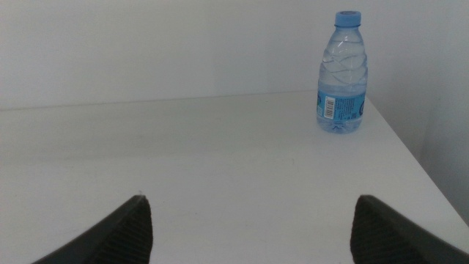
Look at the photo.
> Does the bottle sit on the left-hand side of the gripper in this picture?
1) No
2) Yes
1) No
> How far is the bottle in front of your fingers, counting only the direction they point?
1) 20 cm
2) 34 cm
2) 34 cm
